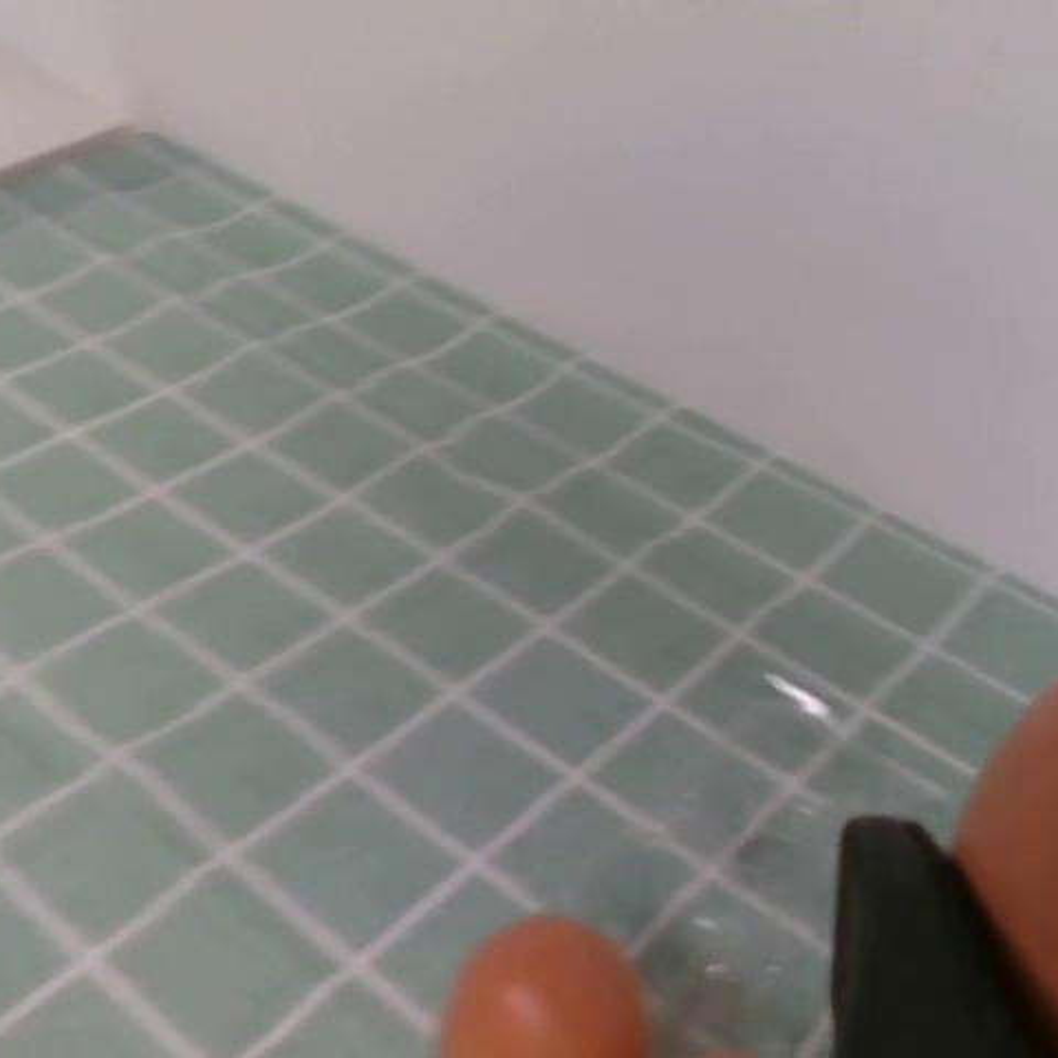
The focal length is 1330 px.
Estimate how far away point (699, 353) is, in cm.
50.2
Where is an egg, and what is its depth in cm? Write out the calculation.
Position in the image: (547, 990)
Opposite edges: (455, 987), (640, 987)
Size in the image = 640 − 455 = 185 px
Physical size ≈ 3.6 cm
Distance = focal length × physical size / size in the image = 1330 × 3.6 / 185 = 25.9 cm
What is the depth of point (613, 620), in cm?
42.2
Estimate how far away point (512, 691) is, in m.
0.393
